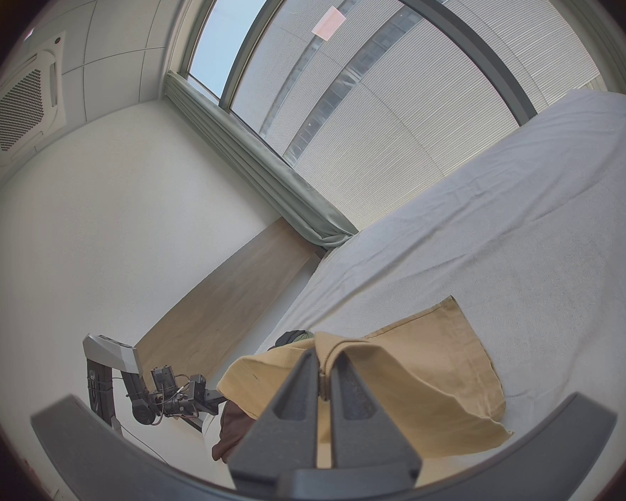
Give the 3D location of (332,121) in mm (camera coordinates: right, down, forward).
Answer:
(115, -828, 1029)

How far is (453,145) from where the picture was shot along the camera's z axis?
75.8 centimetres

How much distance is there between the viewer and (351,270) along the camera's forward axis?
81.4 cm

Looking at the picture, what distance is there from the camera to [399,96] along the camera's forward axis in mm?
761

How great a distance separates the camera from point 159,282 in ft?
2.753

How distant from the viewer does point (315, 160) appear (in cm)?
123.4

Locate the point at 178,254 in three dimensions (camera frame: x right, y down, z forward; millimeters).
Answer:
(-815, 23, 964)

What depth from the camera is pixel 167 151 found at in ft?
3.879

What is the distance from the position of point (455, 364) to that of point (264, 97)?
67.98 inches

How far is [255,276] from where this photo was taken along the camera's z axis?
113.2 cm

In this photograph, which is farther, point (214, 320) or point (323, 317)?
point (214, 320)

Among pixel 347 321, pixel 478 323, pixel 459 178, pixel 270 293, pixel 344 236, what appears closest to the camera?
pixel 478 323

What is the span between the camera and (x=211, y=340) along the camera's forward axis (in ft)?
2.735

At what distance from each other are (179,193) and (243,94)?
3.165 feet

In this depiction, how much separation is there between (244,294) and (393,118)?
135.0cm

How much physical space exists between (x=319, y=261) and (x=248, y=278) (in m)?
0.582

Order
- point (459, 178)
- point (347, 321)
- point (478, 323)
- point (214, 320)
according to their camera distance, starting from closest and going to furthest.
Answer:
point (478, 323) < point (347, 321) < point (459, 178) < point (214, 320)

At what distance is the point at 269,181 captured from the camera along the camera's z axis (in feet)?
4.301

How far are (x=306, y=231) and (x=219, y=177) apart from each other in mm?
853

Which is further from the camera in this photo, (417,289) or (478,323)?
(417,289)

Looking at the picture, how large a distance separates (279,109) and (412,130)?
938mm

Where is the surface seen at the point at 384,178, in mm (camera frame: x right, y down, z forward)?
(452, -460, 1068)

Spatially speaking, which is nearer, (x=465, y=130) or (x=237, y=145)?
(x=465, y=130)
